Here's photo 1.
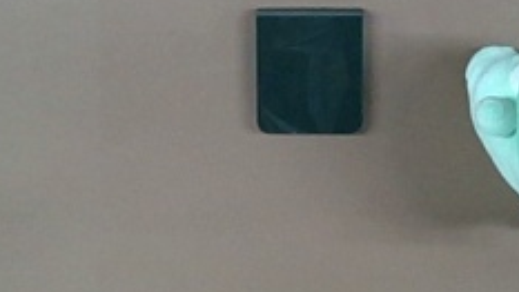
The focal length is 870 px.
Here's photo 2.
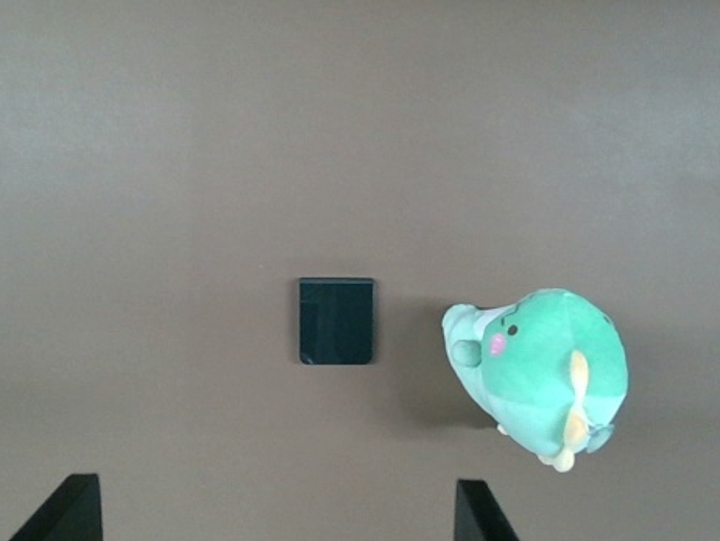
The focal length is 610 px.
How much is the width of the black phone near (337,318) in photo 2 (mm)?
74 millimetres

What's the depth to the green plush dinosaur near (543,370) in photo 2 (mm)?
422 millimetres

